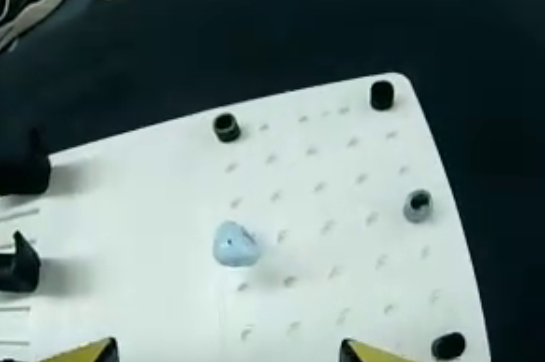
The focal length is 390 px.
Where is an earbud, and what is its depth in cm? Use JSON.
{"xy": [234, 241], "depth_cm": 14.1}
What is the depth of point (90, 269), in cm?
19.3
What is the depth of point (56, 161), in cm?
23.2
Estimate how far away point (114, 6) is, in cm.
30.8
